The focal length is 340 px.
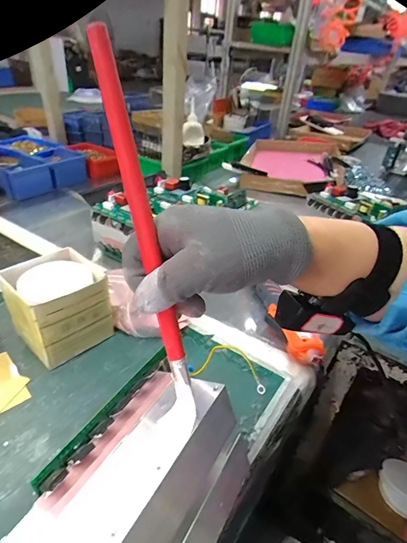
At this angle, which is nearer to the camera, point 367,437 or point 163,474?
point 163,474

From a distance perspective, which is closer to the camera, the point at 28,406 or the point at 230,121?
the point at 28,406

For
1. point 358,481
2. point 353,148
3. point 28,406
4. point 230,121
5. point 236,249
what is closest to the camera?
point 236,249

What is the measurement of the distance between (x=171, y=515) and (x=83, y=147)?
1.110 m

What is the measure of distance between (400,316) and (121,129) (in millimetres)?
233

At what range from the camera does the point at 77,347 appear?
47.5 centimetres

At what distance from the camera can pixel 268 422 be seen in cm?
41.3

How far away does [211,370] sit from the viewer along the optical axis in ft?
1.551

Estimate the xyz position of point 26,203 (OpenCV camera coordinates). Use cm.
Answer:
(-46.1, -17.6, 89.7)

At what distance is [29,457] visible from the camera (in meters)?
0.368

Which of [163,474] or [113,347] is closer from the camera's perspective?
[163,474]

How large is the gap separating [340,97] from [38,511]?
2709 mm

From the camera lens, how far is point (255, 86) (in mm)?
1730

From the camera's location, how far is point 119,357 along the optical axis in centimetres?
48.8

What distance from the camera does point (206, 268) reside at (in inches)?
8.30

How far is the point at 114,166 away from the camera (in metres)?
1.053

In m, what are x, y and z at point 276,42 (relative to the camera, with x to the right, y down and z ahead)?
(0.268, -0.843, 1.271)

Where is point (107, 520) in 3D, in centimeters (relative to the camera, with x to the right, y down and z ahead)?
(-6.0, 15.6, 21.6)

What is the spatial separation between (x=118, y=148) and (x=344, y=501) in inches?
33.08

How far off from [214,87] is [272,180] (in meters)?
0.360

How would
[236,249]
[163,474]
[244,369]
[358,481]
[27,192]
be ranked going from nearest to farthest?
[236,249] < [163,474] < [244,369] < [358,481] < [27,192]

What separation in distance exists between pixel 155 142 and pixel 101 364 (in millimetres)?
724

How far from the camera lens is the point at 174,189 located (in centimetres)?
75.1
